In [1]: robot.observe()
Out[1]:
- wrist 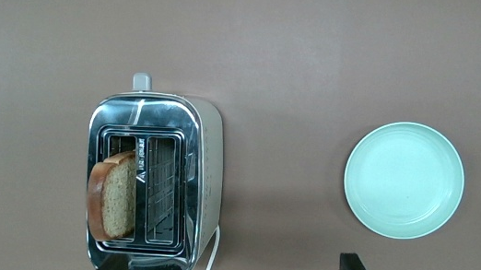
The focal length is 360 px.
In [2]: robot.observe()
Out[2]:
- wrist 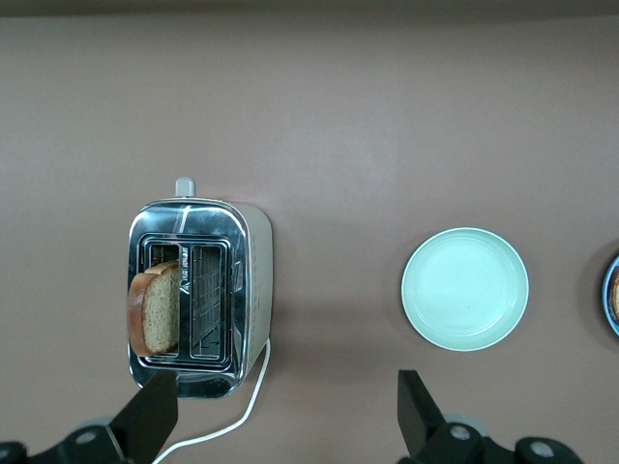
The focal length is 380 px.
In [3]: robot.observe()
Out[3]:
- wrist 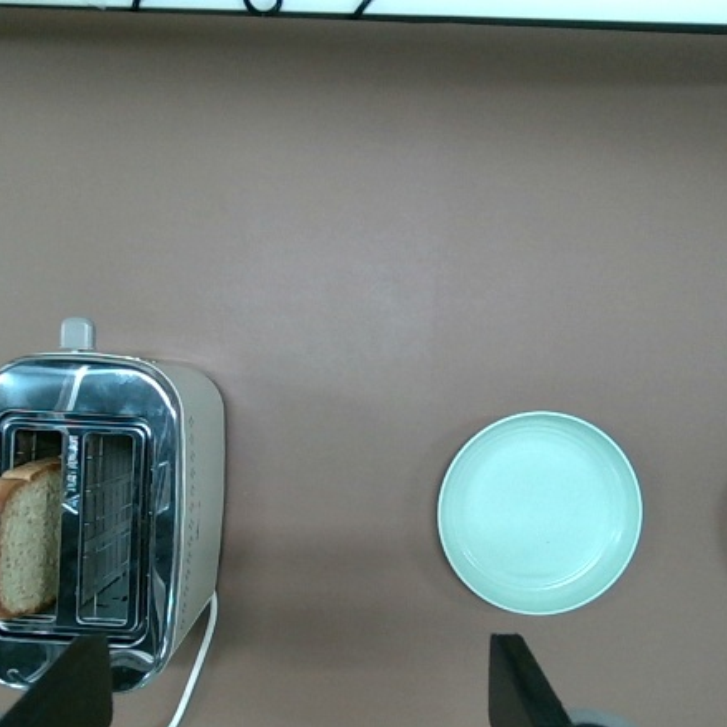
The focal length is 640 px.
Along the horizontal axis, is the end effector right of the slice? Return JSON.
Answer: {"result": true}
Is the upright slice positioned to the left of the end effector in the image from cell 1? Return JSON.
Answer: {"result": true}
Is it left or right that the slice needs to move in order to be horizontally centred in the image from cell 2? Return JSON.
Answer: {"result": "right"}
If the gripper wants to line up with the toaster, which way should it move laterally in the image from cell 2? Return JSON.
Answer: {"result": "left"}
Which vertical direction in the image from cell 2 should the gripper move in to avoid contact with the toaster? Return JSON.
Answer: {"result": "down"}
